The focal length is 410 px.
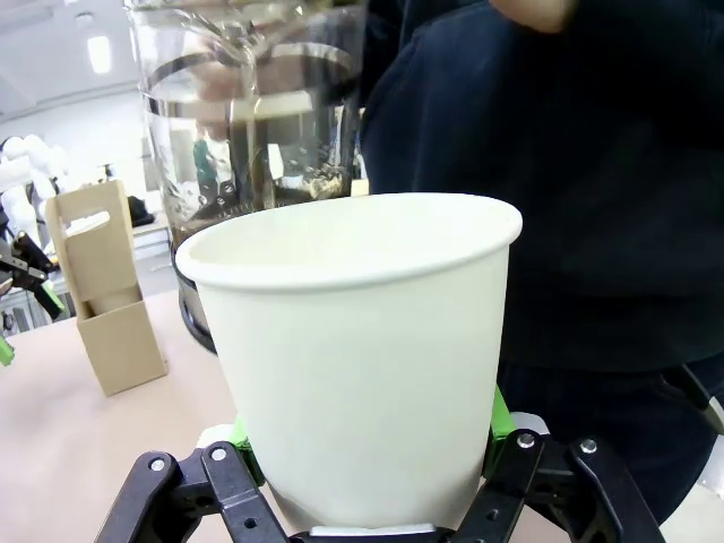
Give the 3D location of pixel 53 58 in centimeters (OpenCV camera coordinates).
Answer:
(-319.0, -230.1, 292.6)

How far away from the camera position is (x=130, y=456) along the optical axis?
0.290 meters

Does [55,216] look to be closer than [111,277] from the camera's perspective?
Yes

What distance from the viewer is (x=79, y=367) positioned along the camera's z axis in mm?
454

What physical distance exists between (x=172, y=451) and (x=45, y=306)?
230mm

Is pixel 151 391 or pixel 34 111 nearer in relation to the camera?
pixel 151 391

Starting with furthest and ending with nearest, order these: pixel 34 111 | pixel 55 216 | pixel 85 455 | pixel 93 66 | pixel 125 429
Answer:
pixel 34 111 → pixel 93 66 → pixel 55 216 → pixel 125 429 → pixel 85 455

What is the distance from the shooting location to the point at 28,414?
344 mm

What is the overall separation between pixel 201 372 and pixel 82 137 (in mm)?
6073

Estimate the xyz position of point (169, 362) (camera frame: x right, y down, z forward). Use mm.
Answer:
(-232, 99, 454)

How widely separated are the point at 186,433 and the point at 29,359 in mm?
399

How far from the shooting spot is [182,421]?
1.114ft

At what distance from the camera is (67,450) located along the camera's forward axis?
0.291 m

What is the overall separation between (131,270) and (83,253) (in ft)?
0.224

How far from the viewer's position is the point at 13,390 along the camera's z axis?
39.2cm

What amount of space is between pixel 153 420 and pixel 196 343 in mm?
167

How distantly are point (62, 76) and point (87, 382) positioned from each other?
5177 millimetres

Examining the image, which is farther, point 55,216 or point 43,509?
point 55,216

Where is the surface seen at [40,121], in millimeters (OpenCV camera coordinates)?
(-4550, -2248, 4222)

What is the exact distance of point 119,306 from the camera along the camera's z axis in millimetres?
473

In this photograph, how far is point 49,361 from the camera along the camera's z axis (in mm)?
473

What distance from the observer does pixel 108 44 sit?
3.167 m

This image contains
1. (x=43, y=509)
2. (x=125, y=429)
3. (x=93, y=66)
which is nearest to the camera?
(x=43, y=509)
